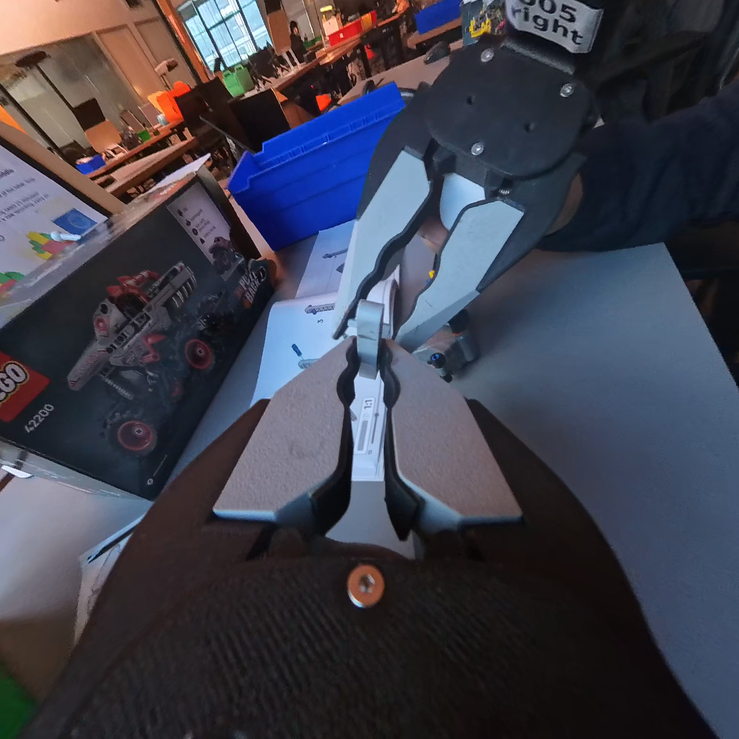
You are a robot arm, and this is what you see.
<question>How long would a straight line from the spot at pixel (532, 89) to the spot at pixel (633, 147) be (inches)? A rough figure will do.</question>
<answer>roughly 6 inches</answer>
<question>How much farther from the viewer is the spot at pixel (669, 363) than the spot at pixel (682, 567) (inches)? A rough figure will do.</question>
<answer>roughly 2 inches</answer>
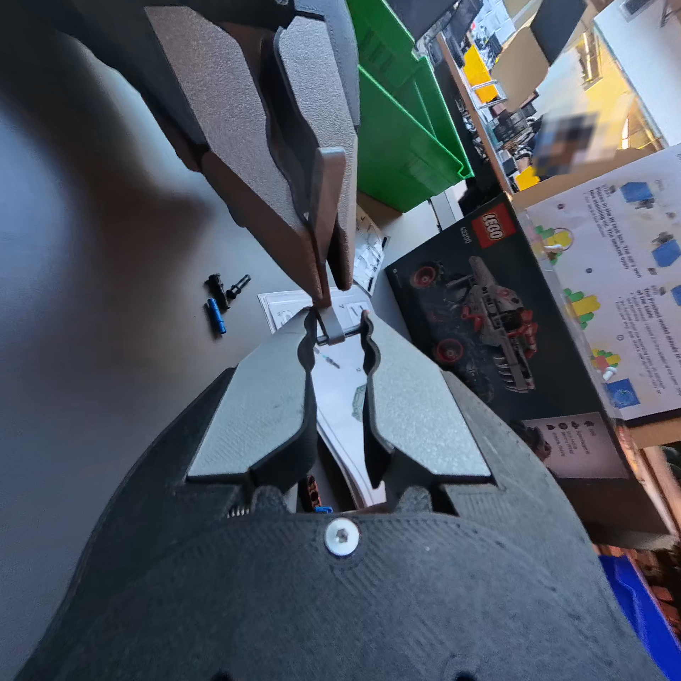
<question>How long would a straight line from the spot at pixel (288, 297) to the spot at pixel (486, 249) be (inches)? A rough figure will do.</question>
<answer>roughly 7 inches</answer>
<question>How much farther from the viewer is the spot at pixel (214, 159) than the spot at pixel (215, 439) (inches)? A rough figure will do.</question>
<answer>roughly 1 inch</answer>
